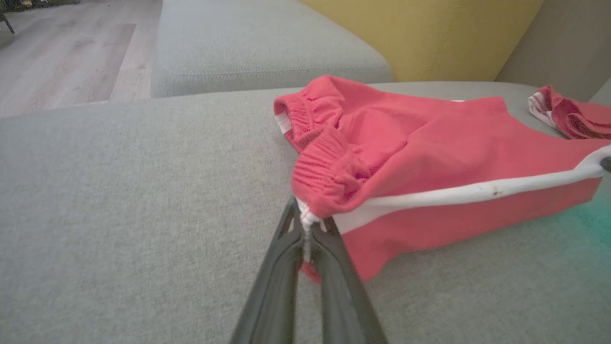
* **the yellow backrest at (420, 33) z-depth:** 0.55 m
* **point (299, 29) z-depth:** 0.58 m
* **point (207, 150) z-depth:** 0.21 m
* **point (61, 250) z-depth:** 0.14 m
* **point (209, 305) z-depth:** 0.13 m
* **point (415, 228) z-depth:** 0.13 m
